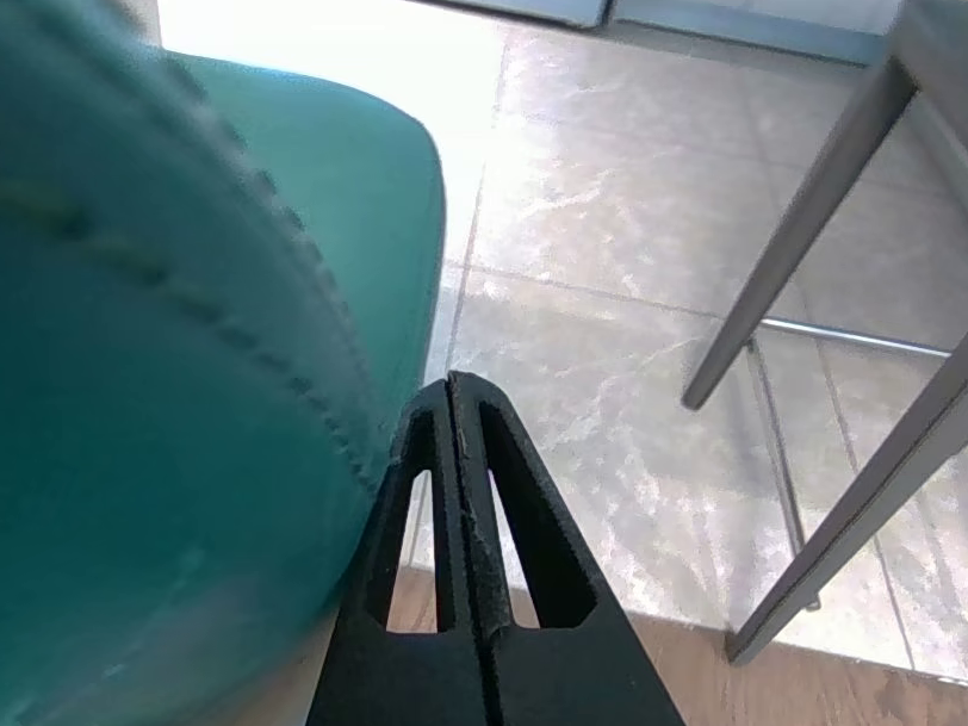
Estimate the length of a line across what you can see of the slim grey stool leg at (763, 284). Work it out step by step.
True size ≈ 51.8 cm
Endpoints: (687, 407), (901, 65)
Apparent size = √((901 - 687)² + (407 - 65)²) = 403 px
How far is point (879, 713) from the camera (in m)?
0.892
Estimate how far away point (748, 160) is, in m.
1.734
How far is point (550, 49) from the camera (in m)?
1.992
